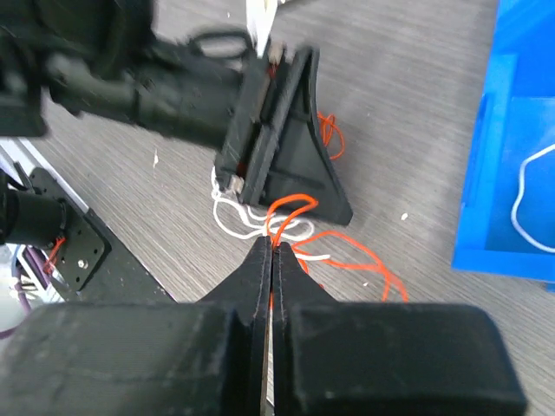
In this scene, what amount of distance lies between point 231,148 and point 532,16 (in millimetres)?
183

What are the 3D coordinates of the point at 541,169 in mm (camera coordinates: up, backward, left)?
(27, -234, -183)

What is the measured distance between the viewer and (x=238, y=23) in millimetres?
380

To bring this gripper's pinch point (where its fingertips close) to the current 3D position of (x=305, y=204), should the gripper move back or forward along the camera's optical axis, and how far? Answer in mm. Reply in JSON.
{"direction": "forward", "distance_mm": 76}

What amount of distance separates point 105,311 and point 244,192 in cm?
17.0

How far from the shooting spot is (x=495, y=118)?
20.5cm

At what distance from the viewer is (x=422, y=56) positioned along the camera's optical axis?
0.288 metres

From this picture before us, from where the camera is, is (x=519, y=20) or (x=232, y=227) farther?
(x=232, y=227)

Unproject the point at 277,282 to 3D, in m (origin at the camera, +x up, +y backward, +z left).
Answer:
(-0.021, -0.097, 0.000)

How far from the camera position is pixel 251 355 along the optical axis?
0.053 meters

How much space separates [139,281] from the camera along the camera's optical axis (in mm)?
363

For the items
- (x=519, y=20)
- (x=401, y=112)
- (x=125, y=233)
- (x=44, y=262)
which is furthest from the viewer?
(x=44, y=262)

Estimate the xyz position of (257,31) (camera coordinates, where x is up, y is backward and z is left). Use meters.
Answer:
(0.100, -0.192, 0.012)

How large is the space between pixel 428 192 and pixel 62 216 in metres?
0.412

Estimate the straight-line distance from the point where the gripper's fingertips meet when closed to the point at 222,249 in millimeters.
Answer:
189

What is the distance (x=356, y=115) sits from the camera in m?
0.302

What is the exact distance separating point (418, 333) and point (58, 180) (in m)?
0.528

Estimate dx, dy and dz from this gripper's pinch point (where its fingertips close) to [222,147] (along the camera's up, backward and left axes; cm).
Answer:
(5.6, -6.7, 3.3)

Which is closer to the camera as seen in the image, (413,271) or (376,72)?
(413,271)

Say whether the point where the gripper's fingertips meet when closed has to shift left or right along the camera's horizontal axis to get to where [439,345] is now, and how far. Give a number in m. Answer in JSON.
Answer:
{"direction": "right", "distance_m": 0.018}

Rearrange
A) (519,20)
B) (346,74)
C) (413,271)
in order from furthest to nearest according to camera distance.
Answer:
(346,74) → (413,271) → (519,20)

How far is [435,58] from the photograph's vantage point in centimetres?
28.3

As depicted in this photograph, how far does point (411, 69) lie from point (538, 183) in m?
0.134

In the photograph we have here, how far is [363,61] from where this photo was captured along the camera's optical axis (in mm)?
310

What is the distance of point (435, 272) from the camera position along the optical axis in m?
0.251

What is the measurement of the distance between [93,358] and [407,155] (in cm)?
28.0
